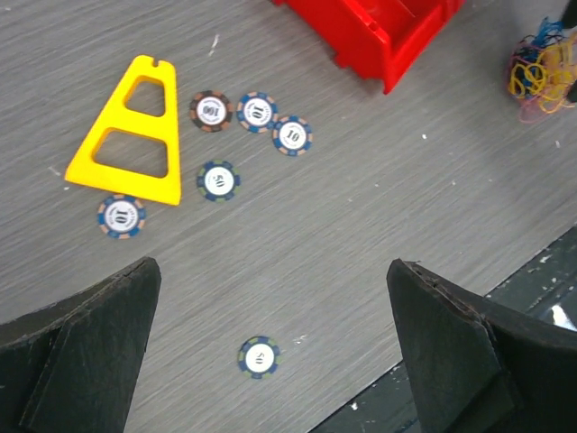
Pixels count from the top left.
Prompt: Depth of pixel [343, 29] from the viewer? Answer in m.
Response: 0.36 m.

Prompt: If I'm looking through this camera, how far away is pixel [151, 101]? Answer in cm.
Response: Looks like 36 cm.

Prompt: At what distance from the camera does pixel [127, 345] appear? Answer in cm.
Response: 12 cm or so.

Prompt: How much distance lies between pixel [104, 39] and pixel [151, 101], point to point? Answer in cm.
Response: It comes to 7 cm.

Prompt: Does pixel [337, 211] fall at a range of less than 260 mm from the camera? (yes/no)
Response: No

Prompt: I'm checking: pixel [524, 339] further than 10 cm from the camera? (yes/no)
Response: No

